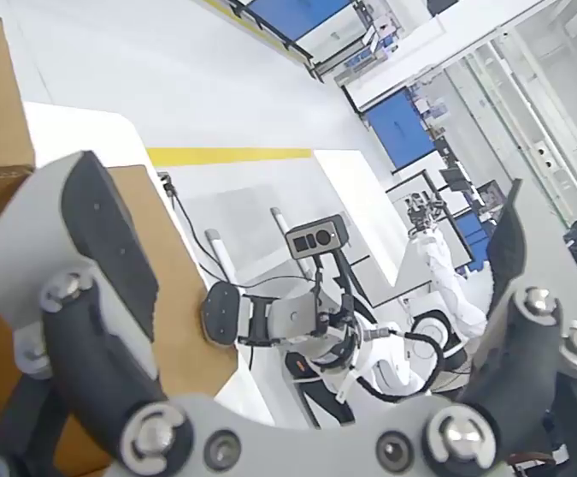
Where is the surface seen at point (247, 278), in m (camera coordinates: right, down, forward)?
(-0.172, 0.168, 1.820)

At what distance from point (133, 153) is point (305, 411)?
5.159 feet

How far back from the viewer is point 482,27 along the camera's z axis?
585.0 centimetres

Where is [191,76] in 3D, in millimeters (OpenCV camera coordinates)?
(-632, -1045, 2552)

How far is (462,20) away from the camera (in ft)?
19.427

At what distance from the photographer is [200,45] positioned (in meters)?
2.870

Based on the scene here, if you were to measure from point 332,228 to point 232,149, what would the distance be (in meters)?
2.244

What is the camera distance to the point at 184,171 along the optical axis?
6.693 ft

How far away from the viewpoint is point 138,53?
2.116 metres

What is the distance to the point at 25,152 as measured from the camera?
0.301 m

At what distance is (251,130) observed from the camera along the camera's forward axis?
9.875 ft

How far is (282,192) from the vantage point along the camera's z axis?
2963mm

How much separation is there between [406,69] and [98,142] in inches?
267.51

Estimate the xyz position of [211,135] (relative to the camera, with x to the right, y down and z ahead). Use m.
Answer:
(-0.465, -0.619, 2.439)

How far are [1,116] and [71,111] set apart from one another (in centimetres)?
32.5

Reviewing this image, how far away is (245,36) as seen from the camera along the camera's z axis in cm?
387.5
